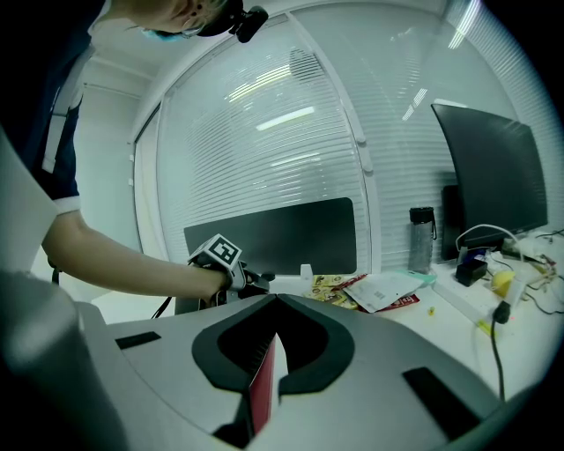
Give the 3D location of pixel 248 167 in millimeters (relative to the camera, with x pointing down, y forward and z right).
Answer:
(-248, 491, -119)

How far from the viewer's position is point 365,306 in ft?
0.785

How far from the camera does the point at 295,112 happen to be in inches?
15.31

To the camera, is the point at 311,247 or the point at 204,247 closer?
the point at 204,247

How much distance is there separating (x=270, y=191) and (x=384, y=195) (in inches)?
14.97

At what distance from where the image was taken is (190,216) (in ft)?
2.171

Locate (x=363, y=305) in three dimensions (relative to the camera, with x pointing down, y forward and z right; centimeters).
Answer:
(16.7, 24.6, 19.0)

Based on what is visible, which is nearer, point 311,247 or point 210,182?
point 311,247

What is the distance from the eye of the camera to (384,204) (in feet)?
1.134

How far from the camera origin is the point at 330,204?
375 millimetres

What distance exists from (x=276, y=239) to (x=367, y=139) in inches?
17.56

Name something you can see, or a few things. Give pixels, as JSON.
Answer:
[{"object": "red underside", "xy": [262, 387]}]

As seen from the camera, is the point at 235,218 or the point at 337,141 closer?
the point at 337,141

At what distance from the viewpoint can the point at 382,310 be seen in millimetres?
218

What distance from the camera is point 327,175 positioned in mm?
396

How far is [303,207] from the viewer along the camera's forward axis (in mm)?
407

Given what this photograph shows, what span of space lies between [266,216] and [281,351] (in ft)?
1.248

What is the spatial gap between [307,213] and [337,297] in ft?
0.827
